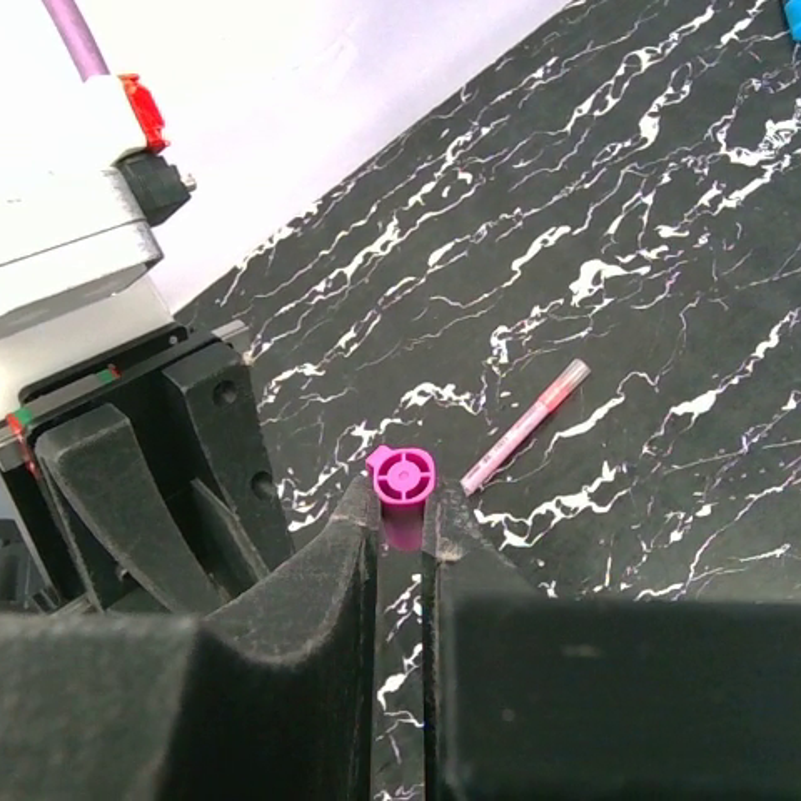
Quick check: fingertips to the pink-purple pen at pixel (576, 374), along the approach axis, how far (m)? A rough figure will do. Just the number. 0.24
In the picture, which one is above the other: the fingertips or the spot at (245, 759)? the fingertips
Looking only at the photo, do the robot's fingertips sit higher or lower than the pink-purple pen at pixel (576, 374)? lower
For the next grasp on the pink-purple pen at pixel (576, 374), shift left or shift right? right
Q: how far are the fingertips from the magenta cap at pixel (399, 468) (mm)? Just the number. 15
